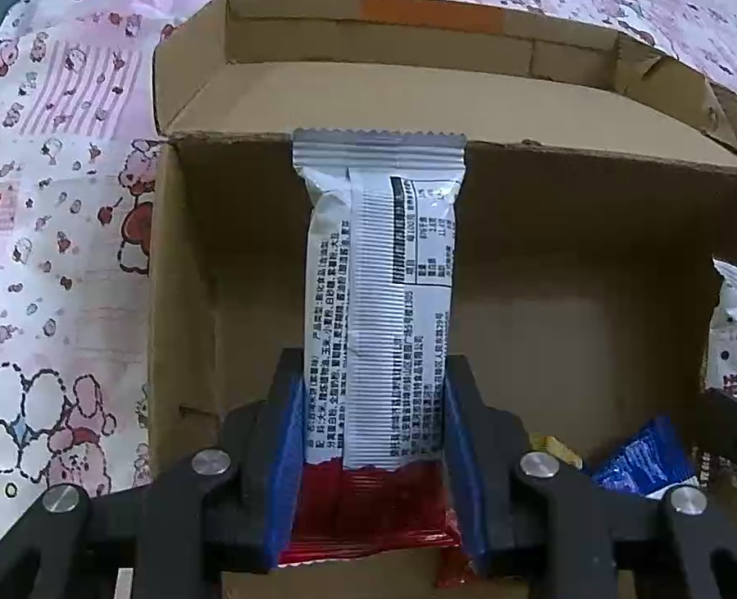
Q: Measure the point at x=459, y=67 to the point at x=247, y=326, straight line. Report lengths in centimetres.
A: 22.2 centimetres.
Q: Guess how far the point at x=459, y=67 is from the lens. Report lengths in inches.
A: 12.4 inches.
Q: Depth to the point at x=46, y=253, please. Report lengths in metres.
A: 0.265 metres.
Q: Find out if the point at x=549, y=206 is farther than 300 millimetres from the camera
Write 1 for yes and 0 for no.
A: 0
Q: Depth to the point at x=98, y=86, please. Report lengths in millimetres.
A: 331 millimetres.
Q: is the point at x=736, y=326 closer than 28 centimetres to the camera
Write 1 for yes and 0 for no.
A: 1
